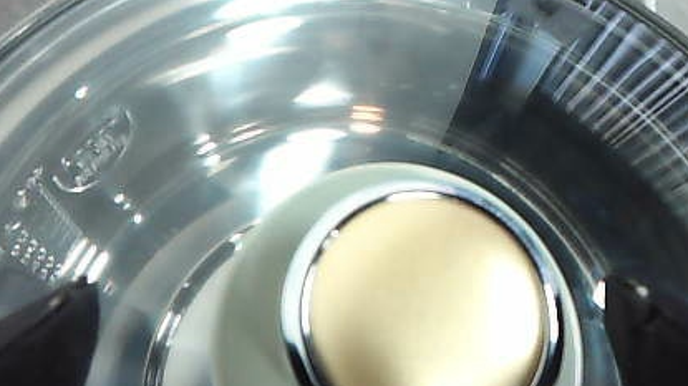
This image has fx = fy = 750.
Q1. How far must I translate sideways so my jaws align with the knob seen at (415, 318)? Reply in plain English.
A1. Roughly 1.1 cm to the right.

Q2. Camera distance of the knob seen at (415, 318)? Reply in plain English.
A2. Close to 12.5 cm.

